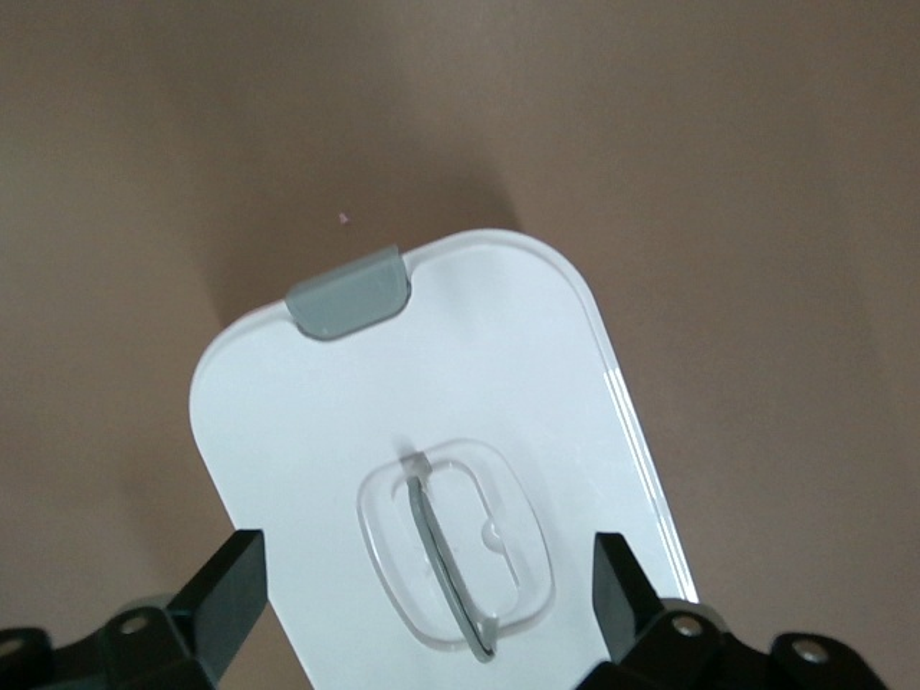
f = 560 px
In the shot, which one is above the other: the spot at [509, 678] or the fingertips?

the fingertips

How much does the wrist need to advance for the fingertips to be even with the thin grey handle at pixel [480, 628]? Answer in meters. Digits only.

0.140

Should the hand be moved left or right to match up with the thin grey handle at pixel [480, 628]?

right

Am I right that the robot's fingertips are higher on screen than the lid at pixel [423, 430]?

no

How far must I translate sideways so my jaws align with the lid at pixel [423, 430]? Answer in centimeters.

left: 1.2

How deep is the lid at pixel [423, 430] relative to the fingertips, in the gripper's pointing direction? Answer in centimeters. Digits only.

13.7

